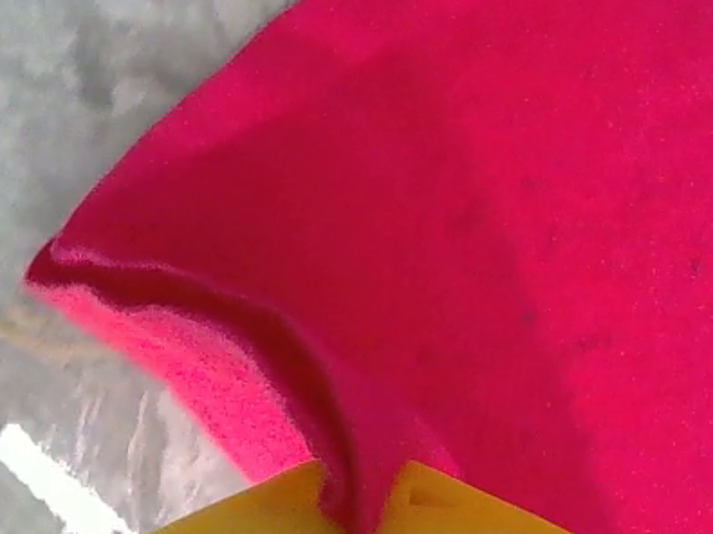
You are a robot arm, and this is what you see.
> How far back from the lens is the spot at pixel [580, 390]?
Measured from the camera, the spot at pixel [580, 390] is 21.2 centimetres away.
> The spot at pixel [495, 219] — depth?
Measured from the camera, the spot at pixel [495, 219] is 18.6 centimetres away.
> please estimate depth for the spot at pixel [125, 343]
In this image, the depth of the spot at pixel [125, 343] is roughly 16.8 centimetres.
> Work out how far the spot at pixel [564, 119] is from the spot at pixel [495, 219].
Going straight from the spot at pixel [564, 119] to the spot at pixel [495, 219] covers 3.1 centimetres.
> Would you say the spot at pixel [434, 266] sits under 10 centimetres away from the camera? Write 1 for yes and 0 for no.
0
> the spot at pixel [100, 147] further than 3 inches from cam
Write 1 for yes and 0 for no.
1
